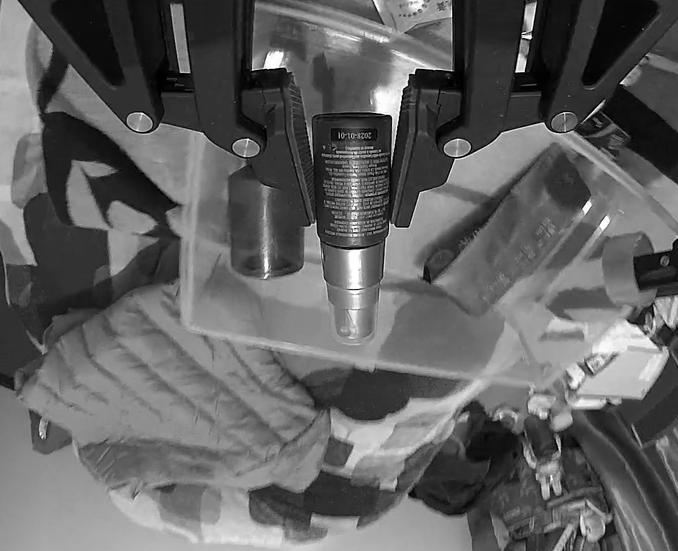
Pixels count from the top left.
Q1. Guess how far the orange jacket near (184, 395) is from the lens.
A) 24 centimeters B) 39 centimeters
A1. B)

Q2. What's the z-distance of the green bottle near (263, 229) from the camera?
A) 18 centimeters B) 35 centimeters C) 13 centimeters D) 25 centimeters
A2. A)

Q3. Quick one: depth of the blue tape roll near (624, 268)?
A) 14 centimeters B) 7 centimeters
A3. A)

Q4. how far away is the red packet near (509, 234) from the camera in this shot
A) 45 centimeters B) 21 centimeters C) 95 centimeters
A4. B)

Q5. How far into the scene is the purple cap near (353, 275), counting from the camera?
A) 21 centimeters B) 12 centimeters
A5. B)

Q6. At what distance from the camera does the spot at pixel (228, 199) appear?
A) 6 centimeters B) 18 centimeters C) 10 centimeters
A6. B)

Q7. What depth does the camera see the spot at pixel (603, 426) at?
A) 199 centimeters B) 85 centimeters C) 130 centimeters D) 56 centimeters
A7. C)

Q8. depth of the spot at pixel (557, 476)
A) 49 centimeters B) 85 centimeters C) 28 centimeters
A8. B)

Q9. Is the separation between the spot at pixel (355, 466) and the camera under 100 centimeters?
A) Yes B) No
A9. A)

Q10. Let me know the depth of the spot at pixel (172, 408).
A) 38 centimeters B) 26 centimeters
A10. A)

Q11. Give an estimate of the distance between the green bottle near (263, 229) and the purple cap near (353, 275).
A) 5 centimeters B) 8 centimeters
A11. B)

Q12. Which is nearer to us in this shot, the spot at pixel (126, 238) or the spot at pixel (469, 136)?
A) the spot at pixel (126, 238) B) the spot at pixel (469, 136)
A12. B)

